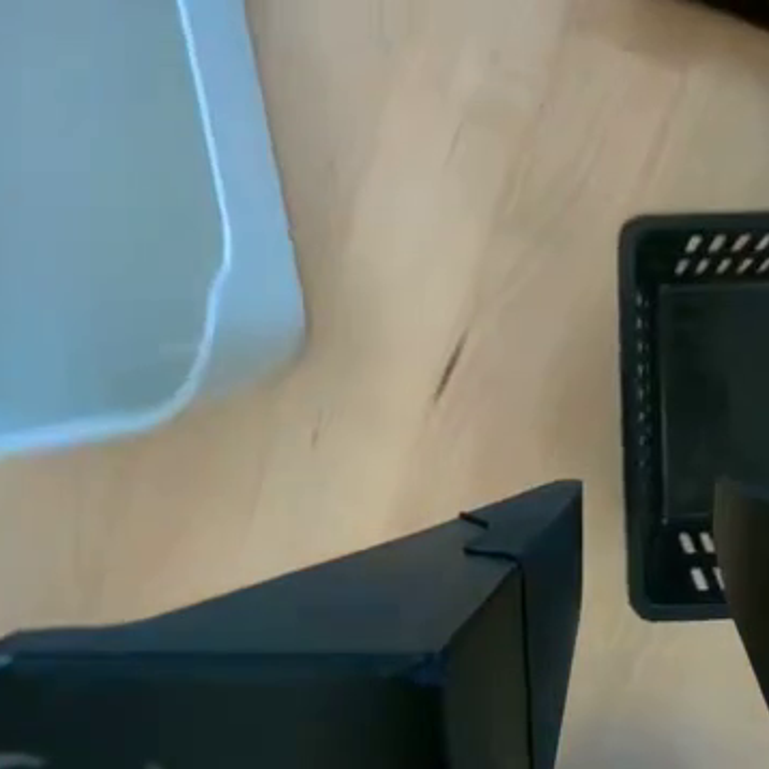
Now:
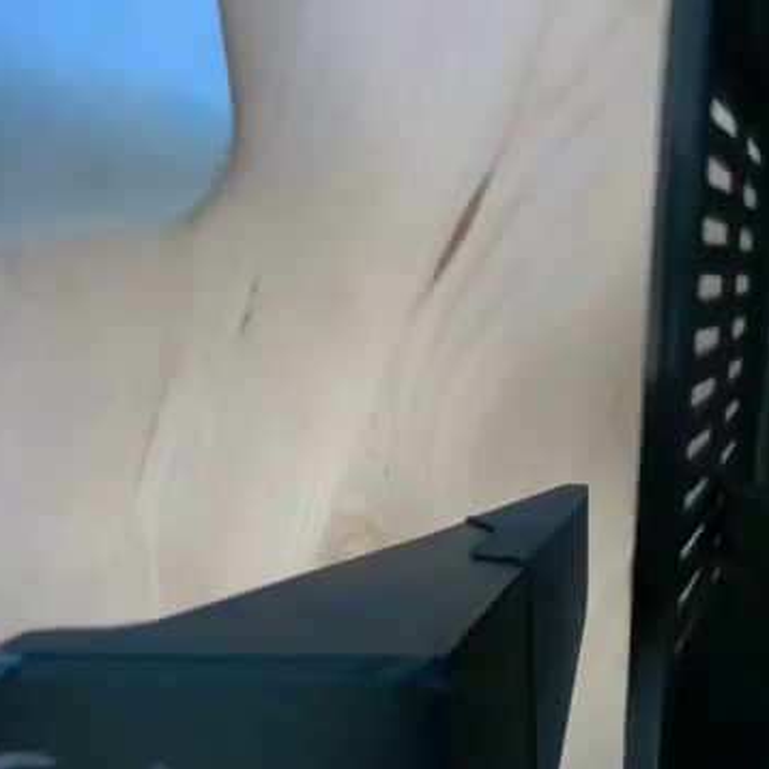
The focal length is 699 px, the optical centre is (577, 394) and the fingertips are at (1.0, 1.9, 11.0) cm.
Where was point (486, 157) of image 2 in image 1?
[463, 322]
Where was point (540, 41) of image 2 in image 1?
[487, 263]
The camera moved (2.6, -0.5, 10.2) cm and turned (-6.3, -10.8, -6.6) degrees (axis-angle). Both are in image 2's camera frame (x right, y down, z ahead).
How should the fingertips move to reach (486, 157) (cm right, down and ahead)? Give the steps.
Same point in image 1: (463, 322)
Lens distortion: small
With the camera's turn undone = (463, 322) rotated by (6.3, 10.8, 6.6) degrees = (608, 239)
Shift in x = 608 - 486 = 122 px
Pixels from centre = 608 - 577 = 31 px
Depth = (focal length * move right - pixels from centre * move ahead) / shift = (699 * 2.6 - 31 * 10.2) / 122 = (1817.4 - 316.2) / 122 = 1501.2 / 122 = 12.3 cm
Right of the camera = (x - centre x) * depth / focal length = (486 - 577) * 12.3 / 699 = -1.6 cm
Down from the camera = (y - centre y) * depth / focal length = (157 - 394) * 12.3 / 699 = -4.2 cm
From the fingertips = (right, down, depth) - fingertips = (-1.6, -4.2, 12.3) - (1.0, 1.9, 11.0) = (-2.6, -6.1, 1.3) cm
Would the fingertips close on that exact spot? no
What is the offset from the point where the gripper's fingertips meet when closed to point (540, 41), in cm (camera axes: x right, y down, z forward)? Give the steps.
Same point in image 1: (487, 263)
Lens distortion: small
With the camera's turn undone = (487, 263) rotated by (6.3, 10.8, 6.6) degrees = (639, 180)
Shift in y = 180 - 41 = 139 px
Pixels from centre = 180 - 394 = -214 px
Depth = (focal length * move down - pixels from centre * move ahead) / shift = (699 * (-0.5) - (-214) * 10.2) / 139 = (-349.5 - (-2182.8)) / 139 = 1833.3 / 139 = 13.2 cm
Right of the camera = (x - centre x) * depth / focal length = (540 - 577) * 13.2 / 699 = -0.7 cm
Down from the camera = (y - centre y) * depth / focal length = (41 - 394) * 13.2 / 699 = -6.7 cm
From the fingertips = (right, down, depth) - fingertips = (-0.7, -6.7, 13.2) - (1.0, 1.9, 11.0) = (-1.7, -8.6, 2.2) cm
Would the fingertips close on that exact spot? no
